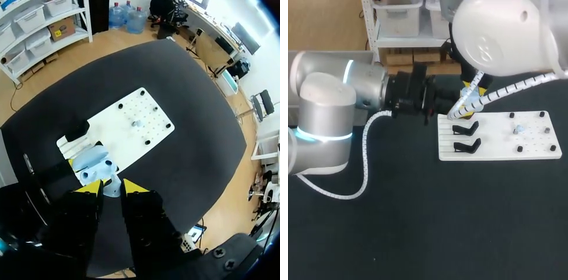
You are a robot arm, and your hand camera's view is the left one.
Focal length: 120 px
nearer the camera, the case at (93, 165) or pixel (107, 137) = case at (93, 165)
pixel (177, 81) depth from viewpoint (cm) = 40
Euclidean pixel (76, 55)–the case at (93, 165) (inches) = 62
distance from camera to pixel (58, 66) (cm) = 103
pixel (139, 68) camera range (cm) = 37
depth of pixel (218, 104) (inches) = 17
